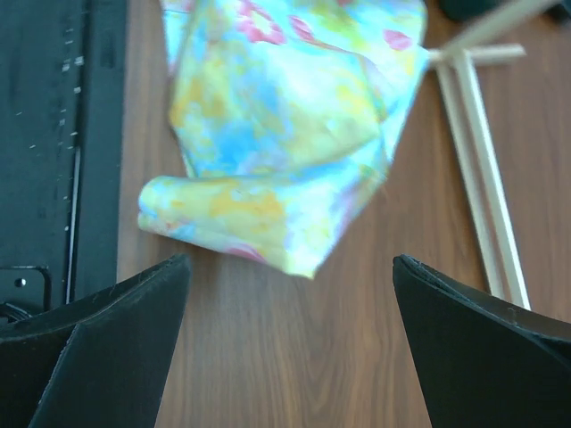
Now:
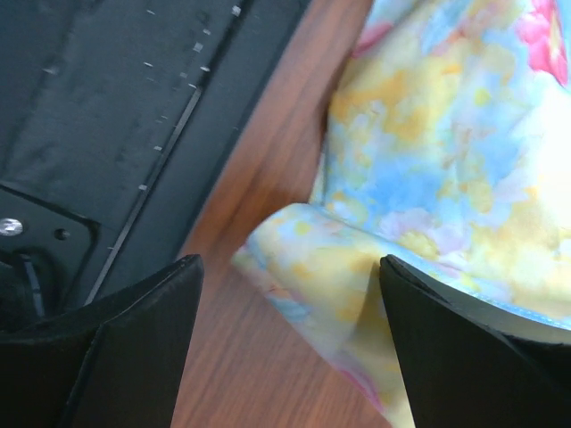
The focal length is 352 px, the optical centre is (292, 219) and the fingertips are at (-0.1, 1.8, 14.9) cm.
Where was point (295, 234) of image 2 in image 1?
[165, 187]
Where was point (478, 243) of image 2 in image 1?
[292, 151]
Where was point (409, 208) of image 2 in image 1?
[246, 155]
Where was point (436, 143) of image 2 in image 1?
[235, 107]
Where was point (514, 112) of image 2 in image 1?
[258, 69]
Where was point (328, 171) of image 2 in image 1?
[191, 161]
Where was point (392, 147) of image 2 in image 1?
[215, 124]
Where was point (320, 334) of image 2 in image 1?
[207, 235]
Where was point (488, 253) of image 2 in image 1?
[299, 153]
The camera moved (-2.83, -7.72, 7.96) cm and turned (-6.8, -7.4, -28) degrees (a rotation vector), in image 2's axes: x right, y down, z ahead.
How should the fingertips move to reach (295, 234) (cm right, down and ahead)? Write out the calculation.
Same point in image 1: (165, 187)
Lens distortion: small
With the camera's turn undone = (165, 187) rotated by (6.8, 7.4, 28) degrees = (249, 102)
Parallax in y = 102 - 234 = -132 px
Pixels from centre = 102 - 219 = -117 px
Depth = (focal length × move down - pixels from centre × move ahead) / parallax = (352 × (-7.72) - (-117) × 7.96) / (-132) = (-2717.44 - (-931.32)) / (-132) = -1786.12 / (-132) = 13.5 cm
Right of the camera = (x - centre x) × depth / focal length = (295 - 292) × 13.5 / 352 = 0.1 cm
Down from the camera = (y - centre y) × depth / focal length = (234 - 219) × 13.5 / 352 = 0.6 cm
Offset = (right, down, depth) - fingertips = (0.1, 0.6, 13.5) - (-0.1, 1.8, 14.9) = (0.2, -1.2, -1.4) cm
Would the fingertips close on that exact spot? maybe
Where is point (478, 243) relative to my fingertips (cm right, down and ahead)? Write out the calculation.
Same point in image 1: (292, 151)
Lens distortion: small
With the camera's turn undone = (292, 151) rotated by (6.8, 7.4, 28) degrees = (380, 126)
Parallax in y = 126 - 243 = -117 px
Pixels from centre = 126 - 219 = -93 px
Depth = (focal length × move down - pixels from centre × move ahead) / parallax = (352 × (-7.72) - (-93) × 7.96) / (-117) = (-2717.44 - (-740.28)) / (-117) = -1977.16 / (-117) = 16.9 cm
Right of the camera = (x - centre x) × depth / focal length = (478 - 292) × 16.9 / 352 = 8.9 cm
Down from the camera = (y - centre y) × depth / focal length = (243 - 219) × 16.9 / 352 = 1.2 cm
Offset = (right, down, depth) - fingertips = (8.9, 1.2, 16.9) - (-0.1, 1.8, 14.9) = (9.0, -0.6, 2.0) cm
Would the fingertips close on that exact spot? no
